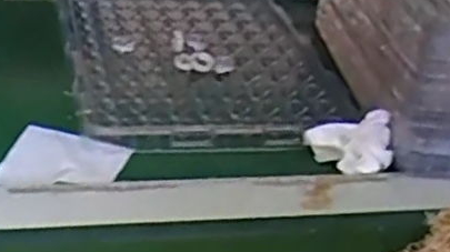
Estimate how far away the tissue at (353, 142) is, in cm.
62.4
